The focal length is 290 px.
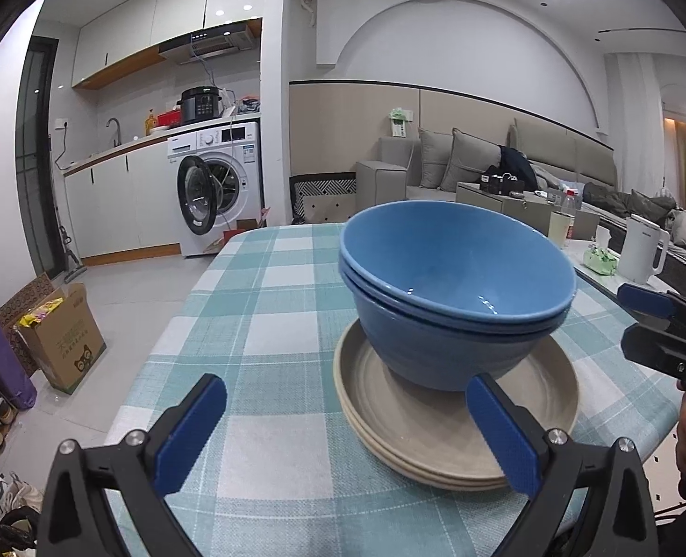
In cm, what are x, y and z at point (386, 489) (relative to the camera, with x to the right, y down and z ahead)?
(2.7, 13.2, 14.3)

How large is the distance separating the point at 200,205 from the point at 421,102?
1.860 m

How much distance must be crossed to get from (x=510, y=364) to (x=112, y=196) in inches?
96.66

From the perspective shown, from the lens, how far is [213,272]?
446mm

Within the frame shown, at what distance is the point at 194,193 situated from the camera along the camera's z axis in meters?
1.568

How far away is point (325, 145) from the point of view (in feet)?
6.899

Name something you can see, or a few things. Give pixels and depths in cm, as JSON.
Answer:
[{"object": "bench", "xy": [265, 318], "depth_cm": 32.5}]

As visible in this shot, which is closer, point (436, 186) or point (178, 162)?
point (178, 162)

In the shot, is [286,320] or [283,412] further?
[286,320]

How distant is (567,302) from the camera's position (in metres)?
0.118

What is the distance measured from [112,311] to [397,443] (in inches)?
64.43

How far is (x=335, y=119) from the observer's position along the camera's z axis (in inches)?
79.32

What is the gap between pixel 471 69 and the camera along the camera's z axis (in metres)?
1.849

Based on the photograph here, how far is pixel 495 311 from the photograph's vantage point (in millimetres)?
213

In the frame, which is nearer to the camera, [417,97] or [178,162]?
[178,162]

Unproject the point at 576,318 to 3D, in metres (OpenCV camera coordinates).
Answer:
(0.329, 0.052, 0.301)

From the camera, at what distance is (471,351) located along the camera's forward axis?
12.6cm

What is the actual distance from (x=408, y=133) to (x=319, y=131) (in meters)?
0.711
